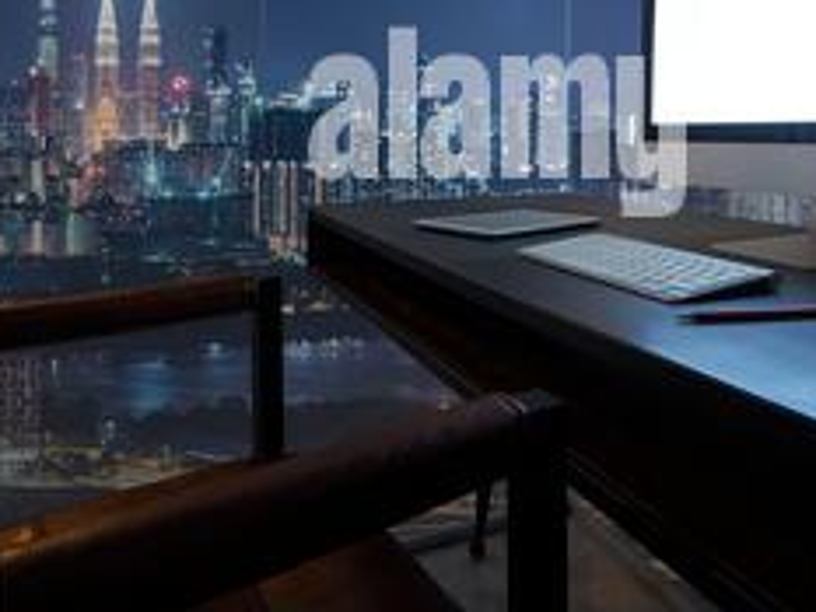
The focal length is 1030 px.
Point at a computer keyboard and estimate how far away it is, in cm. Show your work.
Position in the image: (649, 267)
Edges: (523, 250), (772, 285)
Size in the image = sqrt((772 - 523)^2 + (285 - 250)^2) = 251 px
Physical size: about 23.6 cm
Distance = focal length * physical size / size in the image = 1030 * 23.6 / 251 = 96.8 cm
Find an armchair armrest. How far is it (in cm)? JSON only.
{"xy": [96, 326], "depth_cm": 105.6}
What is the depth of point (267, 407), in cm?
114.8
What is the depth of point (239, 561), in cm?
58.3
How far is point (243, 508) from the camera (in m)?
0.586
